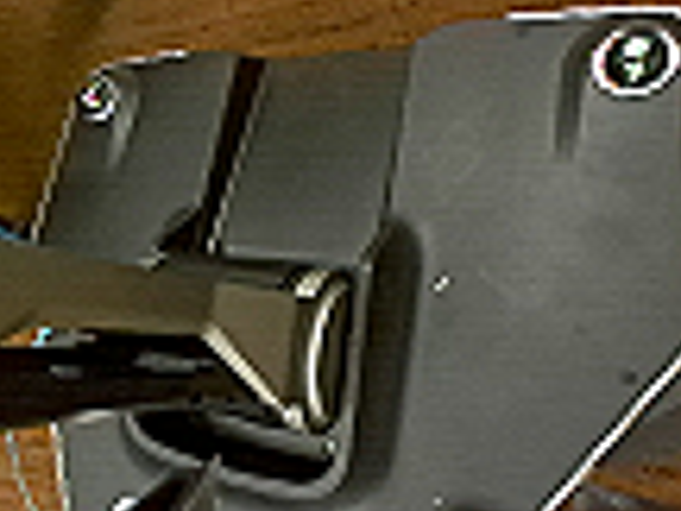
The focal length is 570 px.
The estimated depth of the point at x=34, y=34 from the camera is 89.4 cm.
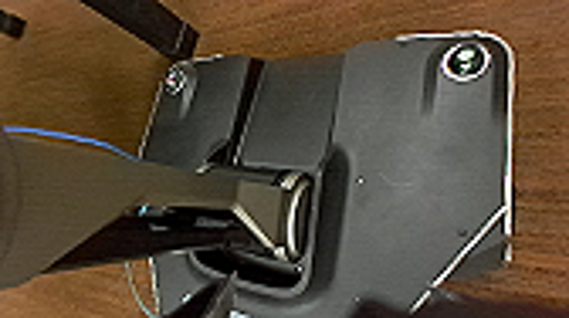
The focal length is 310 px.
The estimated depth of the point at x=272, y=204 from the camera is 35.6 cm.
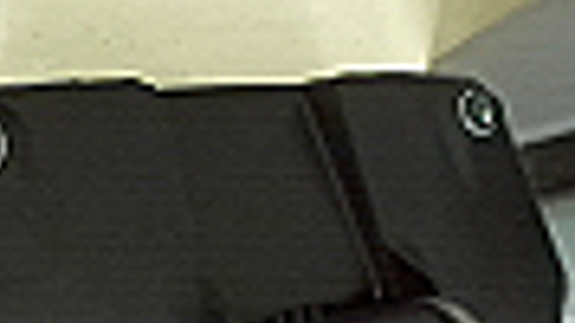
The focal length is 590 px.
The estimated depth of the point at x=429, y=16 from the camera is 111.5 cm.
